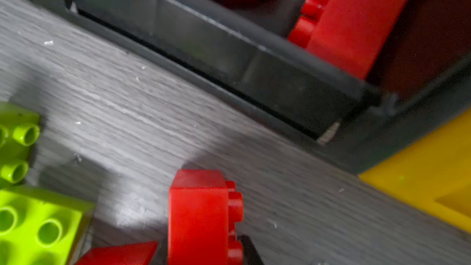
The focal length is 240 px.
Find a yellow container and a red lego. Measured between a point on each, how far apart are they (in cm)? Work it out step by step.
Yellow container: pixel (462, 175), depth ≈ 5.9 cm
Red lego: pixel (206, 201), depth ≈ 7.7 cm
Difference across the image ≈ 6.4 cm
Depth difference = 7.7 - 5.9 = 1.8 cm
Total distance = √(difference across the image² + depth difference²) = √(6.4² + 1.8²) = 6.6 cm
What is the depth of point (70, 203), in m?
0.100
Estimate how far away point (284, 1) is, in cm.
10.5
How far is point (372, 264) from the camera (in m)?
0.102
